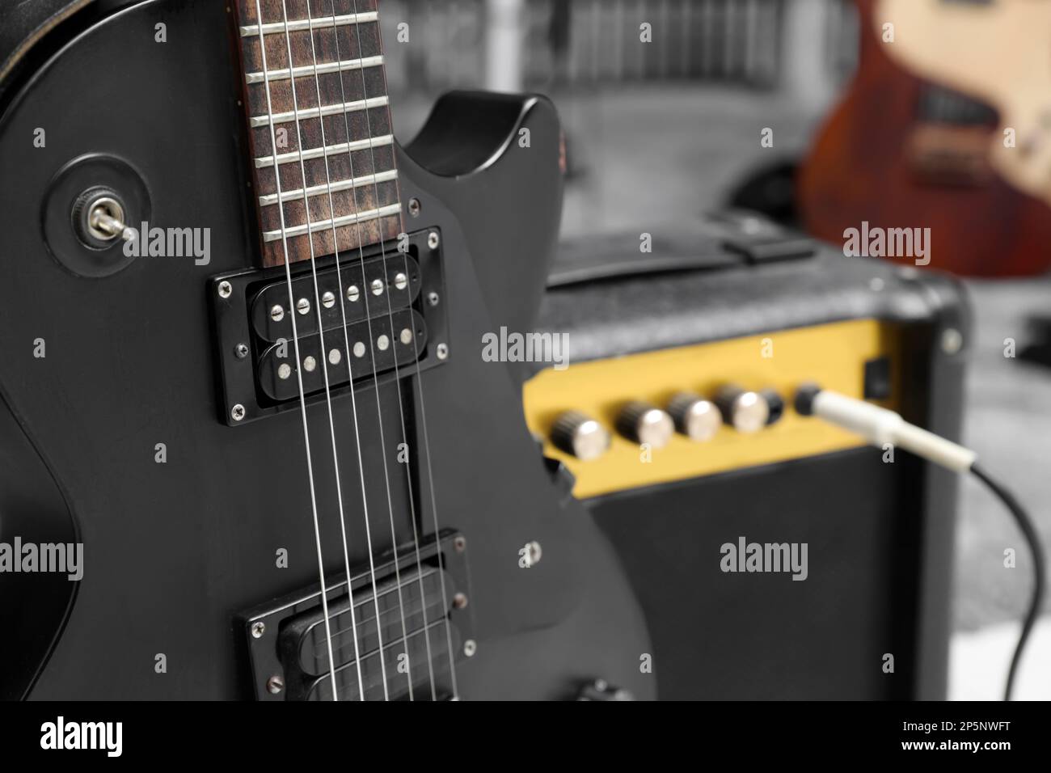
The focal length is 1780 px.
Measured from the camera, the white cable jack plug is 836 millimeters away.
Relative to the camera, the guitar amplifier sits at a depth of 893 millimeters.
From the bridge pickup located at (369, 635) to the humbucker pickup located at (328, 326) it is 127 millimeters.
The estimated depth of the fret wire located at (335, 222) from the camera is 688 millimeters.
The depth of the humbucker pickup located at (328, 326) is 690 millimeters.
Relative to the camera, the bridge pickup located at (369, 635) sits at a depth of 716 millimeters.
